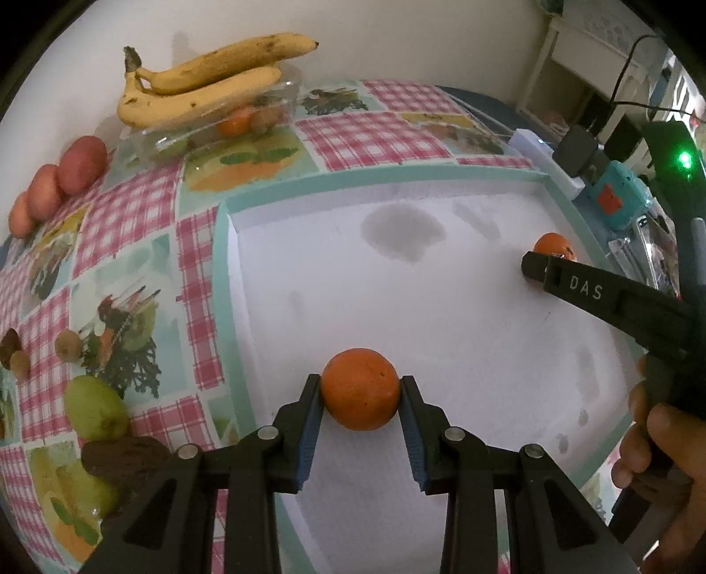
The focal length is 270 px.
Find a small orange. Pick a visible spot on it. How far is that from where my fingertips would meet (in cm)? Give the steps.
Where the fingertips would meet: pixel (357, 381), depth: about 13.1 cm
Small orange: pixel (358, 381), depth: about 10.2 cm
Forward = object depth - fingertip depth = 10.2 - 13.1 = -2.9 cm
Right of the fingertips: about 0.1 cm
Down from the fingertips: about -0.7 cm
Total distance = sqrt(forward^2 + right^2 + down^2) = sqrt((-2.9)^2 + 0.1^2 + (-0.7)^2) = 3.0 cm
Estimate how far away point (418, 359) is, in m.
0.14
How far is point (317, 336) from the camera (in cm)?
14.0
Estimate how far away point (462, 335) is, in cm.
15.0
